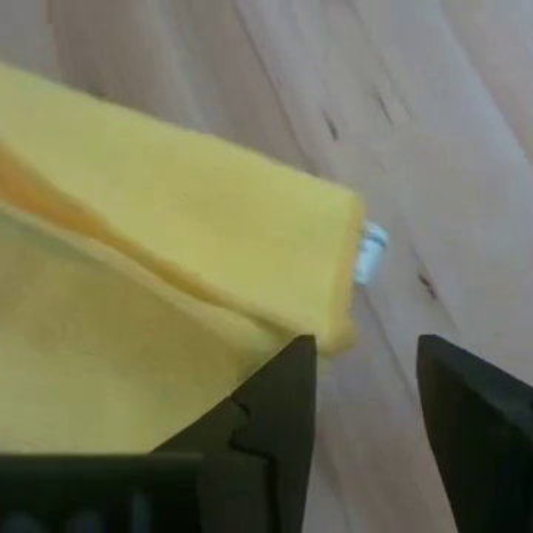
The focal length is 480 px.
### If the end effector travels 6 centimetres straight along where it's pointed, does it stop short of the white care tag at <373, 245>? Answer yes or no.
yes

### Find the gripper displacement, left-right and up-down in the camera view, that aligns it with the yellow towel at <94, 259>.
It needs 8.2 centimetres left and 0.6 centimetres up.

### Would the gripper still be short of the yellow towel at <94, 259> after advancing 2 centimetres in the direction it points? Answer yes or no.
yes

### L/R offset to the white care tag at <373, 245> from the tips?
0.9 centimetres right, roughly.

